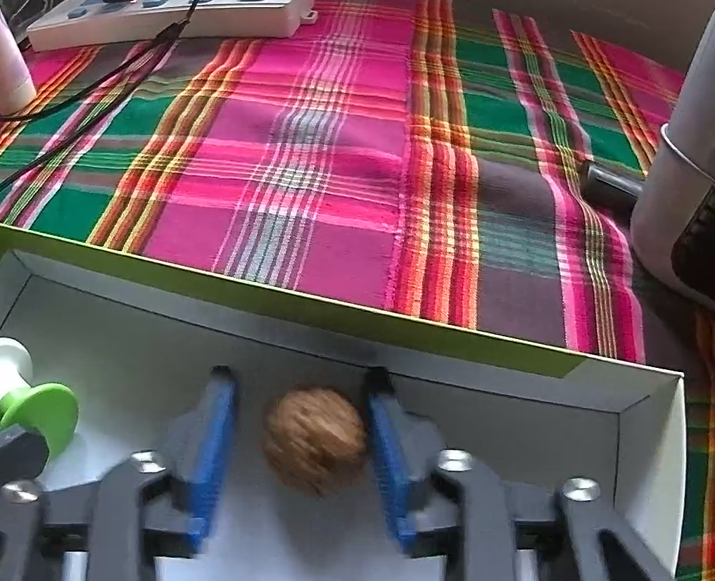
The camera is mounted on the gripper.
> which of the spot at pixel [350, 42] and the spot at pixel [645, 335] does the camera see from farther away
My answer is the spot at pixel [350, 42].
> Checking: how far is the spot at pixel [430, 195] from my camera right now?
Estimated at 179 millimeters.
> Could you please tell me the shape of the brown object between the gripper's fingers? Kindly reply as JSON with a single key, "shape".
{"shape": "round"}
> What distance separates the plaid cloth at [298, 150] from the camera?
That's 190 millimeters.
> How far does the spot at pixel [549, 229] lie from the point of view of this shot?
Looks like 173 millimeters.
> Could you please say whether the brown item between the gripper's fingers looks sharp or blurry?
Slightly blurry
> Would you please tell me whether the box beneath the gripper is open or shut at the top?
Open at the top
